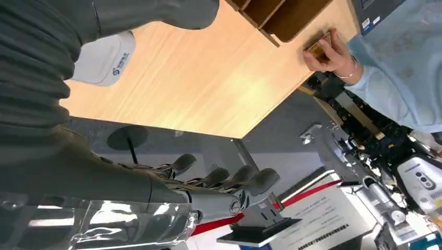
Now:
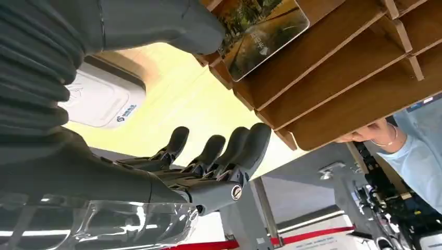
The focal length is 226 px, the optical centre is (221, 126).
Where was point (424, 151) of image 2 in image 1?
[379, 75]
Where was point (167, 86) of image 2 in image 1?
[150, 36]
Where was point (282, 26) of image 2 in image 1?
out of view
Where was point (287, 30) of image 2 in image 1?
out of view
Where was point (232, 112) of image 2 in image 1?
[212, 58]
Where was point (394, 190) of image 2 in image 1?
[368, 132]
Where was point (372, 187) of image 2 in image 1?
[349, 135]
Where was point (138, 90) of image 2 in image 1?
[128, 37]
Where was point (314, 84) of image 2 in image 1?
out of view
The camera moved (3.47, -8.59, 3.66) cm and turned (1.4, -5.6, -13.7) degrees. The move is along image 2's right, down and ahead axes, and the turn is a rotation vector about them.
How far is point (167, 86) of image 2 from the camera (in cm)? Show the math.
Same point in image 1: (150, 36)
Lens distortion: small
Without the rotation = (150, 36) rotated by (-1.4, 5.6, 13.7) degrees = (196, 33)
Parallax in y = 33 − 86 = -53 px
Pixels from centre = 33 − 126 = -93 px
Depth = (focal length × move down − pixels from centre × move ahead) / parallax = (226 × (-8.59) − (-93) × 3.66) / (-53) = (-1941.34 − (-340.38)) / (-53) = -1600.96 / (-53) = 30.2 cm
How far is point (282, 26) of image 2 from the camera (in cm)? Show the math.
Same point in image 1: out of view, so can't triangulate
Depth by eye ≈ 12.7 cm
